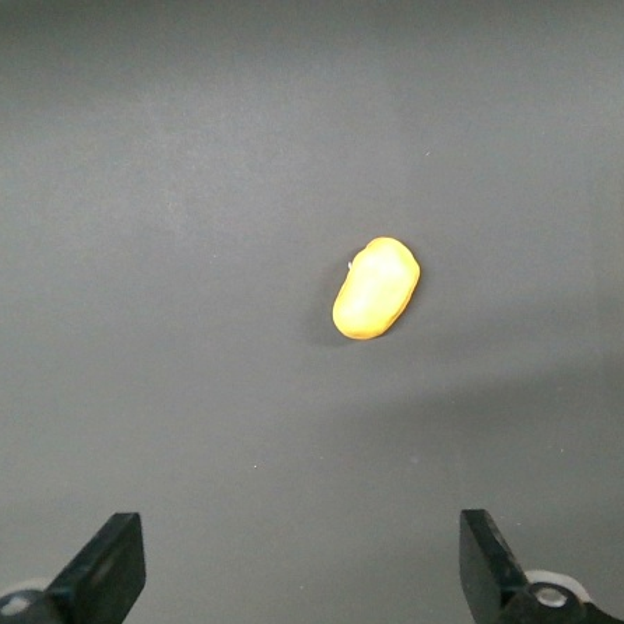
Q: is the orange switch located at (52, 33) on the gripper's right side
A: orange switch not found
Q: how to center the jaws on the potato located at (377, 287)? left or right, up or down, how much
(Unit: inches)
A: 2 in right, 3 in up
